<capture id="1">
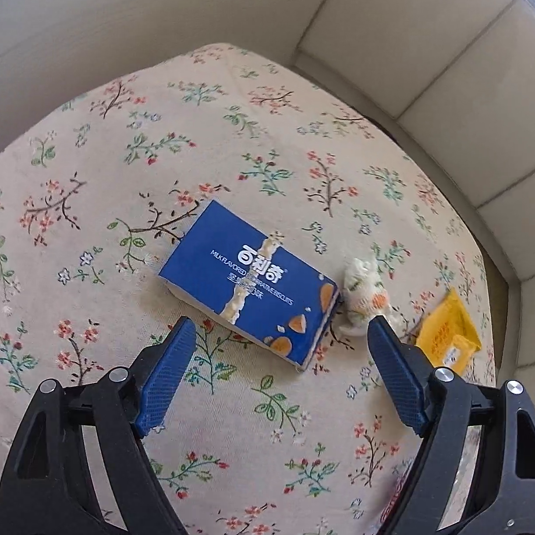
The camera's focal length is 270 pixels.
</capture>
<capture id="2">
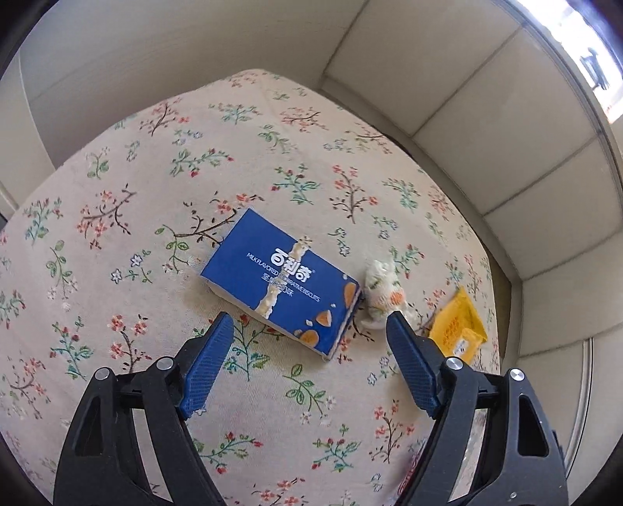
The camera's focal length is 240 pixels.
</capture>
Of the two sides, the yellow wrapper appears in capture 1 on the right.
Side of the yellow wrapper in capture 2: right.
